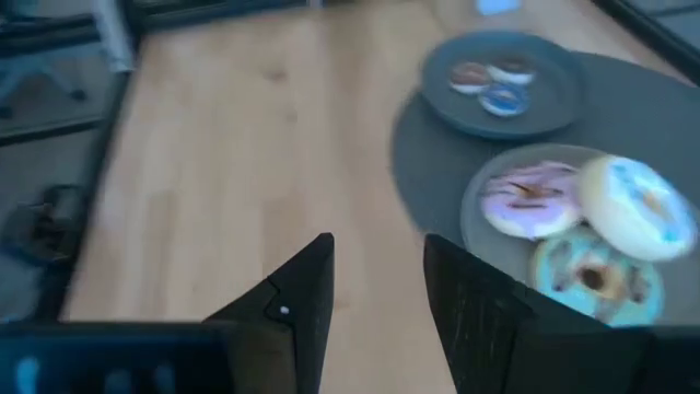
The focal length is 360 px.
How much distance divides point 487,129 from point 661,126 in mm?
192

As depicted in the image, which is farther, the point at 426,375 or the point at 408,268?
the point at 408,268

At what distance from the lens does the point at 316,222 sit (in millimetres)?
359

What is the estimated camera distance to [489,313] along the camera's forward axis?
0.069 meters

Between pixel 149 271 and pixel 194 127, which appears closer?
pixel 149 271

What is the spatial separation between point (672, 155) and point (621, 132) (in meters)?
0.049

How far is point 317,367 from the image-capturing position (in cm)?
7.8

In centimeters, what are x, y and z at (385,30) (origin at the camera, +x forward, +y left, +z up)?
(55.6, -5.6, 26.2)

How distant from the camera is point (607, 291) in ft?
0.843

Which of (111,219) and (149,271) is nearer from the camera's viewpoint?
(149,271)

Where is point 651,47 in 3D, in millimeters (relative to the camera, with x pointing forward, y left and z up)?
(467, -398, 198)

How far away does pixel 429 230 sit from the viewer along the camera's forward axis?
340mm

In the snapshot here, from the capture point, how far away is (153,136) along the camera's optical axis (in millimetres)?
463

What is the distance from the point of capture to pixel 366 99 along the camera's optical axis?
1.516 feet

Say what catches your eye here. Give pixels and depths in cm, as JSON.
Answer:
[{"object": "green donut", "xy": [592, 273], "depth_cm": 27.0}]

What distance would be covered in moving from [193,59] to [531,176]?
520mm

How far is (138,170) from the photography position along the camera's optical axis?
42.9 centimetres

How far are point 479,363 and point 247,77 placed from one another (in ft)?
1.720
